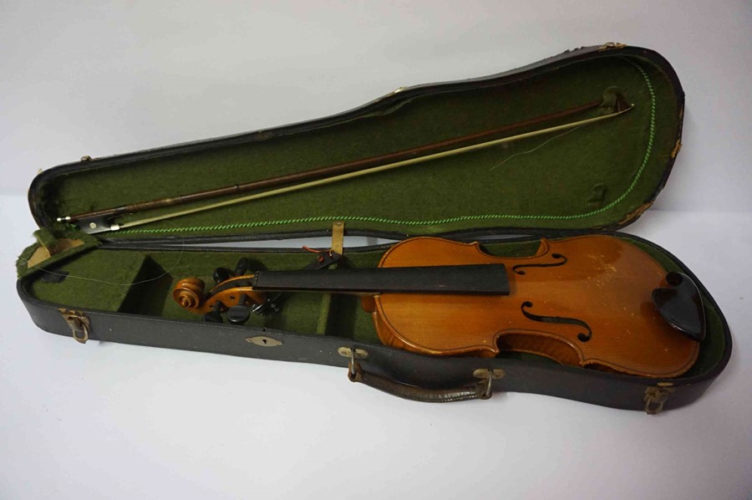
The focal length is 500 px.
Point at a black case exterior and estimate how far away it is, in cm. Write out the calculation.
Position in the image: (373, 357)
Endpoints: (27, 277), (724, 367)
Size in pixels = sqrt((724 - 27)**2 + (367 - 277)**2) = 703 px
Physical size ~ 75.4 cm
Depth = focal length * physical size / size in pixels = 500 * 75.4 / 703 = 53.6 cm
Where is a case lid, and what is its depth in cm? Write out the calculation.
Position in the image: (425, 189)
Endpoints: (34, 209), (681, 124)
Size in pixels = sqrt((681 - 34)**2 + (209 - 124)**2) = 653 px
Physical size ~ 78.9 cm
Depth = focal length * physical size / size in pixels = 500 * 78.9 / 653 = 60.4 cm
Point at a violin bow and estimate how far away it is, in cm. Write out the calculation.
Position in the image: (328, 175)
Endpoints: (61, 221), (629, 108)
Size in pixels = sqrt((629 - 61)**2 + (221 - 108)**2) = 579 px
Physical size ~ 69.9 cm
Depth = focal length * physical size / size in pixels = 500 * 69.9 / 579 = 60.4 cm
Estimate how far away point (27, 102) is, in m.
0.68
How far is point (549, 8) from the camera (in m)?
0.57
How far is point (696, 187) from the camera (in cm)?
70.1
